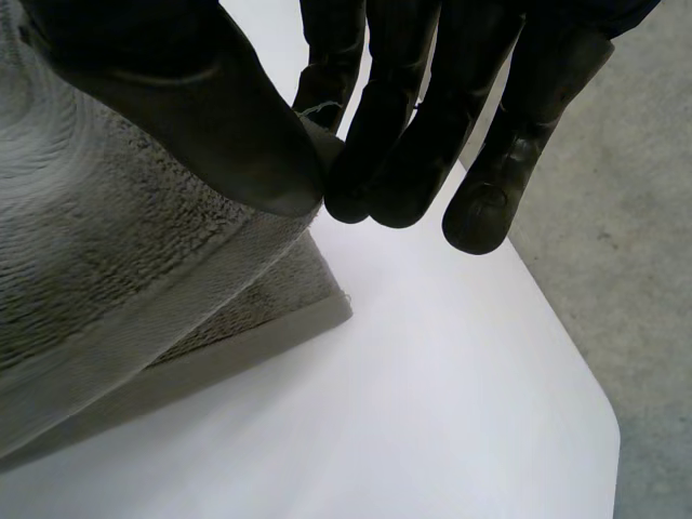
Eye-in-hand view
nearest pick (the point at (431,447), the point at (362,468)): the point at (362,468)
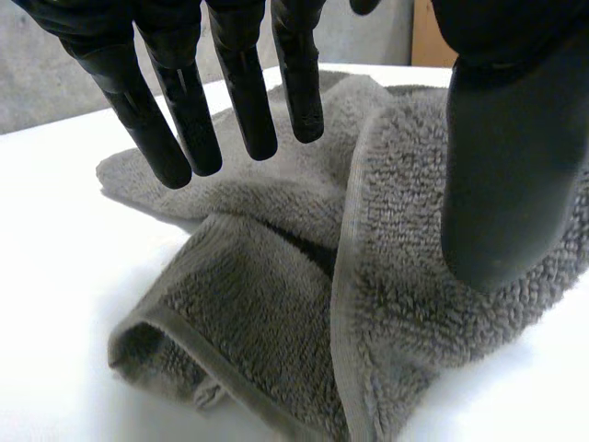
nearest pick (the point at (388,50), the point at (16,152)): the point at (16,152)
